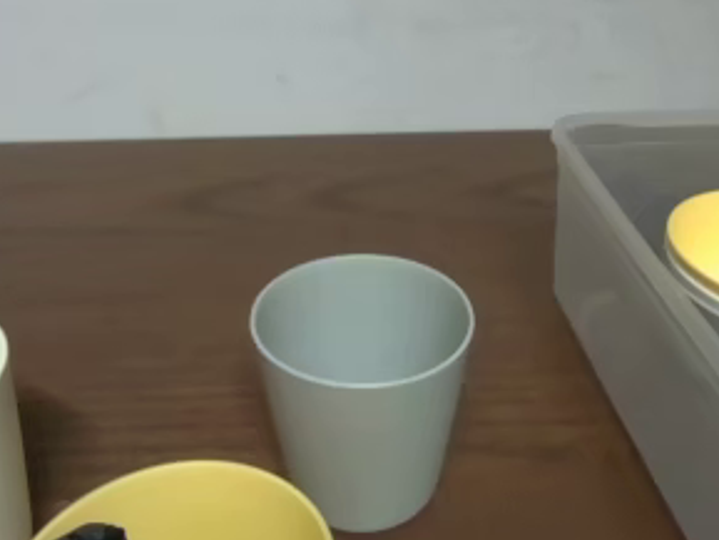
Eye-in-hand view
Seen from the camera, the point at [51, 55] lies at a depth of 22.5 inches.
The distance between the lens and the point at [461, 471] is 13.2 inches.
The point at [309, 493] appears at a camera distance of 12.1 inches.
